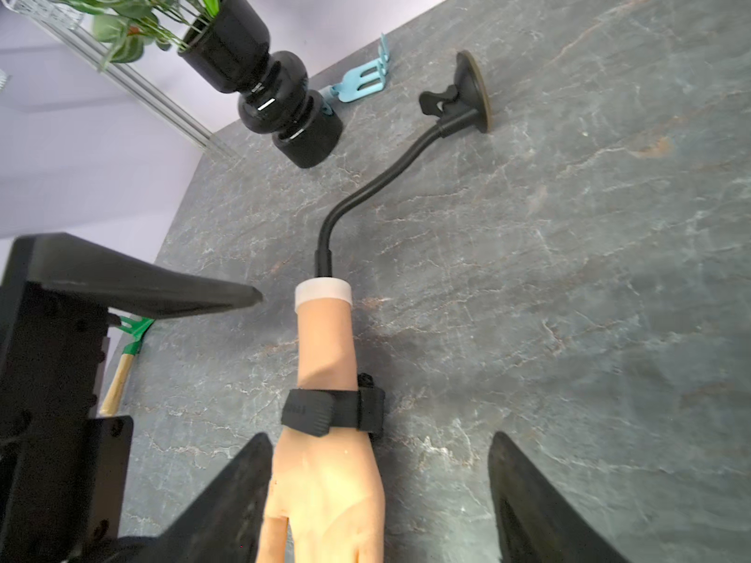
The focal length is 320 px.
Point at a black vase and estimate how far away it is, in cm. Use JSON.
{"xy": [225, 51], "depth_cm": 33.1}
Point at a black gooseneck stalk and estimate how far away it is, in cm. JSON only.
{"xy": [460, 106], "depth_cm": 29.0}
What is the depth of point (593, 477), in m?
0.17
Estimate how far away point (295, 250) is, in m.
0.39
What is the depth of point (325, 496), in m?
0.19
